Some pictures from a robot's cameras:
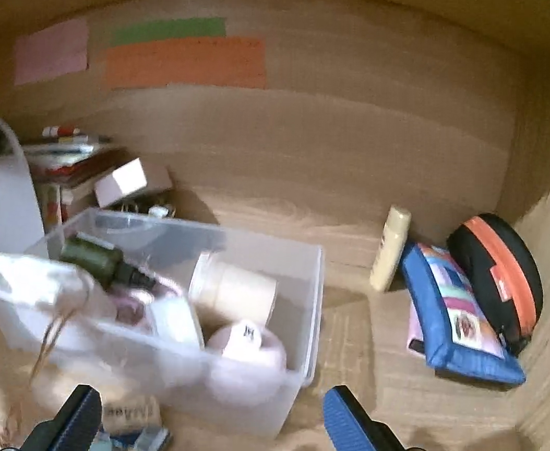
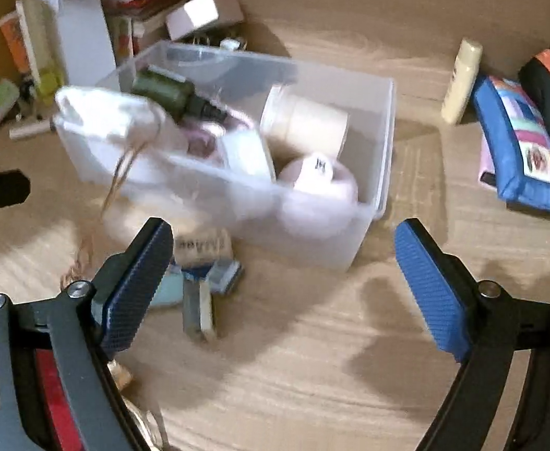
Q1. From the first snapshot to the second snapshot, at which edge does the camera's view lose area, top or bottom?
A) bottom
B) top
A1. B) top

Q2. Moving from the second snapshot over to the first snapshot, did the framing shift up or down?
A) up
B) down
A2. A) up

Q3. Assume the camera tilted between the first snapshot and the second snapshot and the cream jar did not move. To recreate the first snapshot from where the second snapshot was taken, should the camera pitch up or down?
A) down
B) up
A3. B) up

